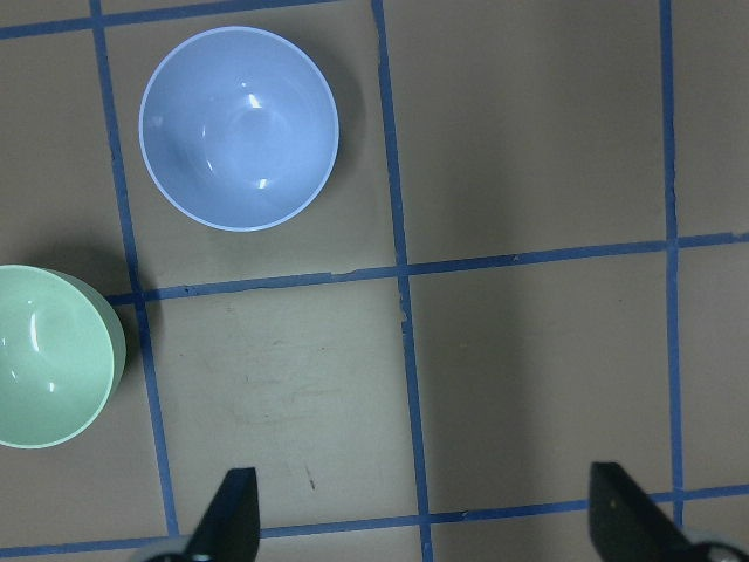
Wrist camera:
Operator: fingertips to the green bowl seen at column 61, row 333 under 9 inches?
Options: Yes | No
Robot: No
